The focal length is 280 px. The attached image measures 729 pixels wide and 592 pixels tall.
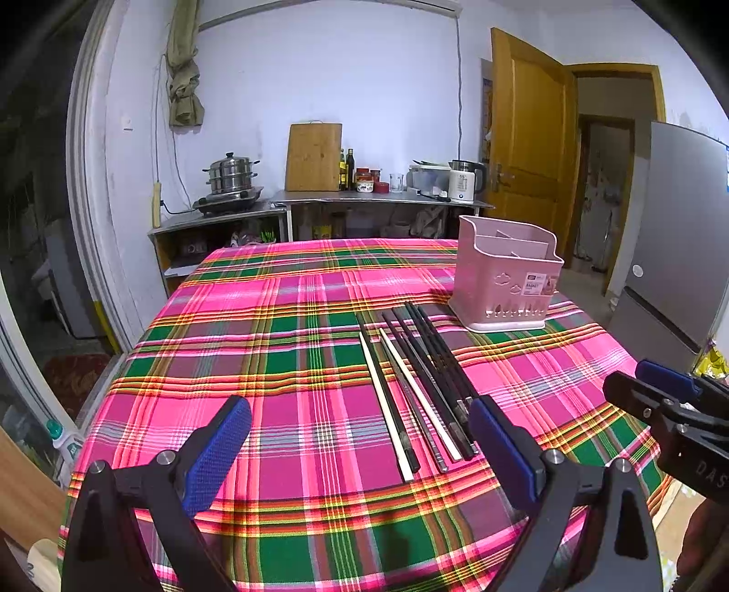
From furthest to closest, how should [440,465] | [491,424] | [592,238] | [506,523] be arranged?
[592,238] → [440,465] → [506,523] → [491,424]

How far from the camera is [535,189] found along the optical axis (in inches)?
57.11

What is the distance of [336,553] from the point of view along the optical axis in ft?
0.46

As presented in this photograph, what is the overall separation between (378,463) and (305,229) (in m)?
1.56

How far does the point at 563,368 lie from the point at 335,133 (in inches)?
65.35

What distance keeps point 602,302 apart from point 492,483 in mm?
3020

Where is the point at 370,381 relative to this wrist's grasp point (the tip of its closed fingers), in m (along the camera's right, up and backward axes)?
(0.009, -0.030, -0.154)

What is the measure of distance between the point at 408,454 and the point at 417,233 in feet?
5.48

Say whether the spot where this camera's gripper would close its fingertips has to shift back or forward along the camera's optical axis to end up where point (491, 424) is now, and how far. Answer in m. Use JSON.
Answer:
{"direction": "back", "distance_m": 0.041}

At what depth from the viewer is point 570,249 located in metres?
2.67

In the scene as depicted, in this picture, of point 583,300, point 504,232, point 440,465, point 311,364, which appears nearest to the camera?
point 440,465

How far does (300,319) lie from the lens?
380mm

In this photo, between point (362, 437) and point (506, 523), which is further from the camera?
point (362, 437)

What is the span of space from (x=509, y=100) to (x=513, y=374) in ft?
5.72

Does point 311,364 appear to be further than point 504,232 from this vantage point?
No

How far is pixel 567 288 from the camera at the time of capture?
2259 millimetres

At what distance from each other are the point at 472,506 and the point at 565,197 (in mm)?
2226

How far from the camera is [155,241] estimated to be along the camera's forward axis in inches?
43.96

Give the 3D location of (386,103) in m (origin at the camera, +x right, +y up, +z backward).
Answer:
(0.154, 1.356, -1.377)

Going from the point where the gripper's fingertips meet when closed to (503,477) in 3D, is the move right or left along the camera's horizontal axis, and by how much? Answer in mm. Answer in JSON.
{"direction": "right", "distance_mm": 47}

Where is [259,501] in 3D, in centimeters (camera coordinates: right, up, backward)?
(-7.7, -13.7, -16.8)

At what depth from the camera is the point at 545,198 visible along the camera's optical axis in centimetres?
149.8

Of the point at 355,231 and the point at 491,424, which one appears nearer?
the point at 491,424

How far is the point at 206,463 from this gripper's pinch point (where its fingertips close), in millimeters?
79

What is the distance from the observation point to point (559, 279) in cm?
243.9

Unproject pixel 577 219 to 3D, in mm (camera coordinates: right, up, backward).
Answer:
(2606, 1201, -2489)

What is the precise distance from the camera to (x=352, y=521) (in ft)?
0.53
